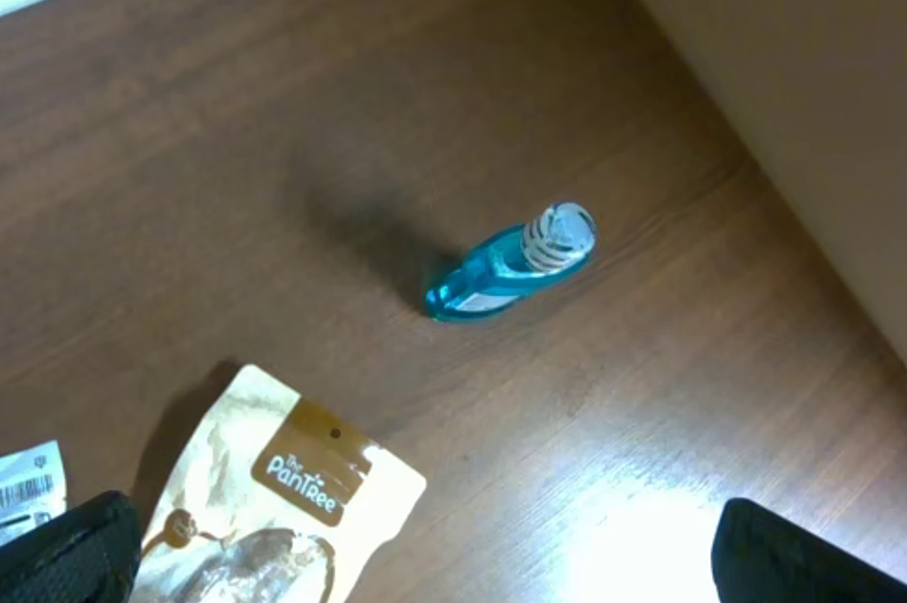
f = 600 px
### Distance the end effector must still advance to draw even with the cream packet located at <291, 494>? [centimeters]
23.1 centimeters

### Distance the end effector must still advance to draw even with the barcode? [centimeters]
22.1 centimeters

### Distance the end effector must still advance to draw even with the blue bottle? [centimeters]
24.0 centimeters

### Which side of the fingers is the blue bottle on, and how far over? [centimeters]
Right by 6.0 centimeters

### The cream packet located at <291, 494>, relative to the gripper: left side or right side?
Left

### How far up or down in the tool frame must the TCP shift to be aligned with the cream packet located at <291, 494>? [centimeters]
Down by 20.1 centimeters

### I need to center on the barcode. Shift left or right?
Left

